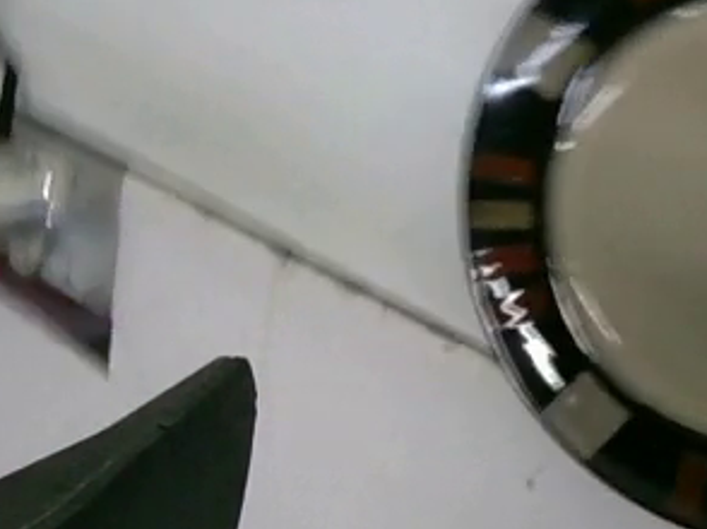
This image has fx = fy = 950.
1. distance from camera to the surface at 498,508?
around 41.0 cm
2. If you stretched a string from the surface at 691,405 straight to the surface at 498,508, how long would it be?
around 11.1 cm
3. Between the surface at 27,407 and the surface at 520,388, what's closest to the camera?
the surface at 520,388
